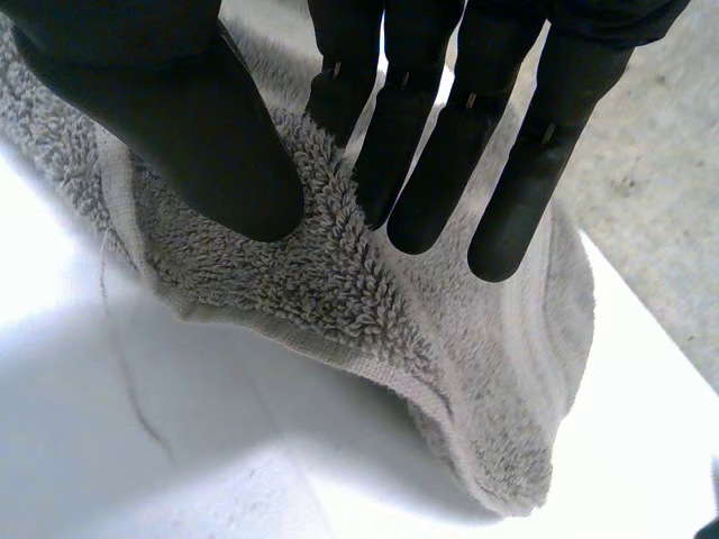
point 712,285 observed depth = 49.8 centimeters
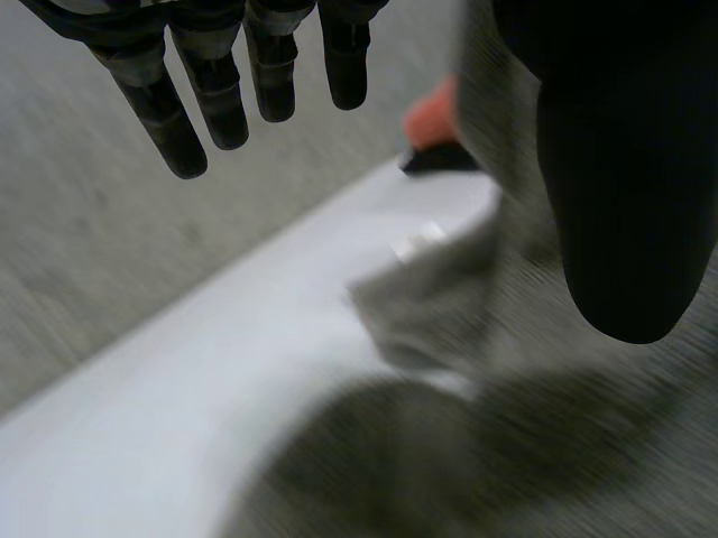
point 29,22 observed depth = 50.4 centimeters
